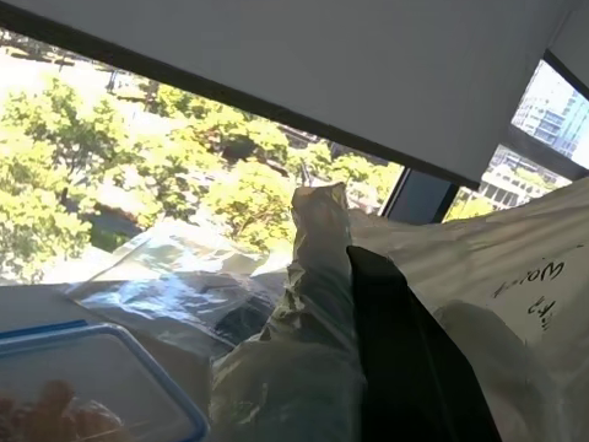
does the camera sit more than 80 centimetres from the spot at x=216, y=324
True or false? False
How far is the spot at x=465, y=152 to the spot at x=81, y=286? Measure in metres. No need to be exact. 0.76 metres
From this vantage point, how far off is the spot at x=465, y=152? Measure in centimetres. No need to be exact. 98 centimetres
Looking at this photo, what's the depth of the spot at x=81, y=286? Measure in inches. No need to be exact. 23 inches
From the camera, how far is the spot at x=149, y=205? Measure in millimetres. 829 millimetres
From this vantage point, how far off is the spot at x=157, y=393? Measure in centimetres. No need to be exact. 34 centimetres
